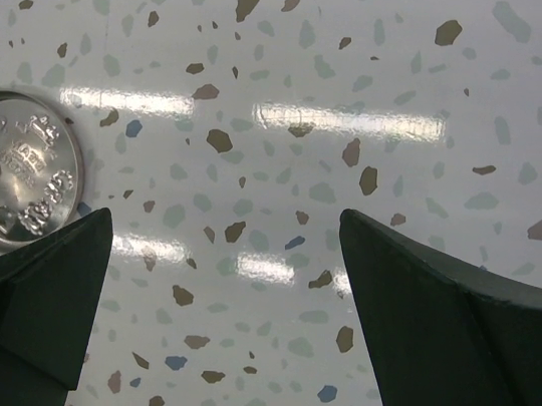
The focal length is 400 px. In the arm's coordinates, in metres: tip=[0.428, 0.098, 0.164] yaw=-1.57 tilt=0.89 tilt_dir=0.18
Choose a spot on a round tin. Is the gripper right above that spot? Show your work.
Round tin: at (10, 160)
Where the gripper would land: (269, 194)
Gap right in the image ≈ -0.223 m
Gap up in the image ≈ 0.025 m
Image right, in the arm's axes = (cos(yaw), sin(yaw)) = (cos(-1.57), sin(-1.57)) = (0.001, -1.000)
Image up, in the arm's axes = (-sin(yaw), cos(yaw)) = (1.000, 0.001)
Move = gap right * image right + gap up * image up = -0.223 * (0.001, -1.000) + 0.025 * (1.000, 0.001) = (0.025, 0.223) m
Goal = tip + move = (0.428, 0.098) + (0.025, 0.223) = (0.453, 0.321) m
Length of the move = sqrt(0.025^2 + 0.223^2) = 0.224 m
Lined up (within 0.02 m)? 0.224 >= 0.02, so no
